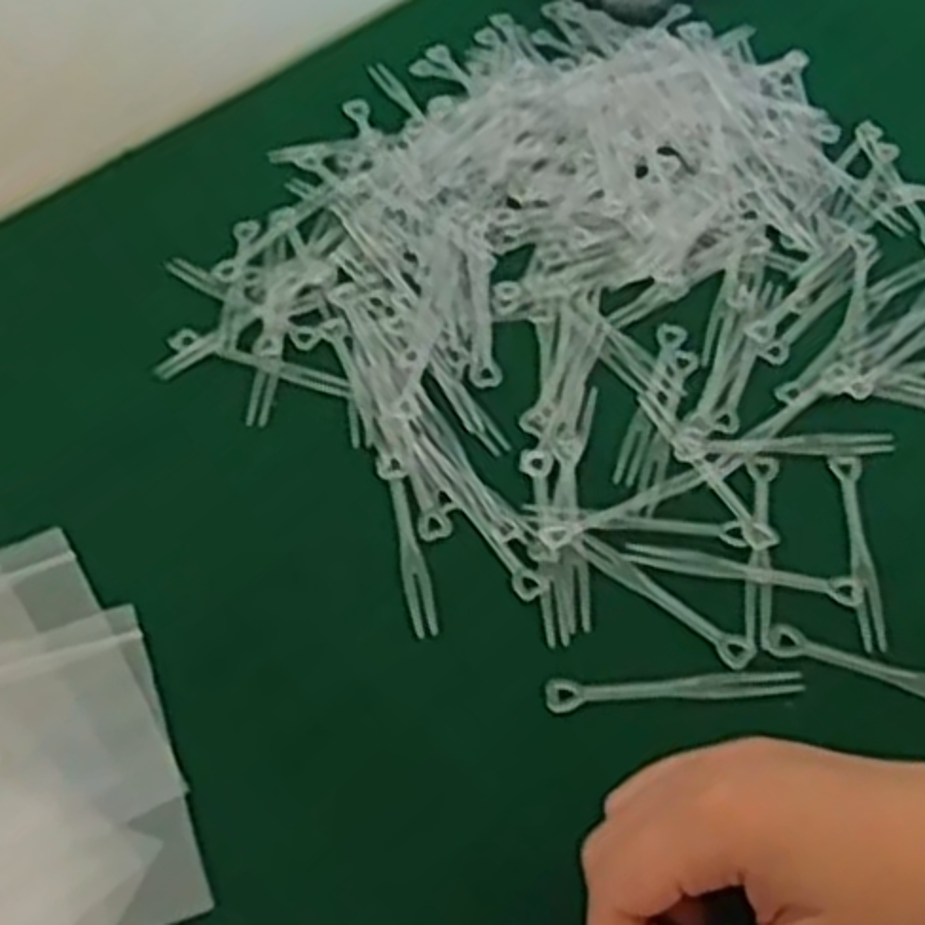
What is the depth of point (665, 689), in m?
0.456
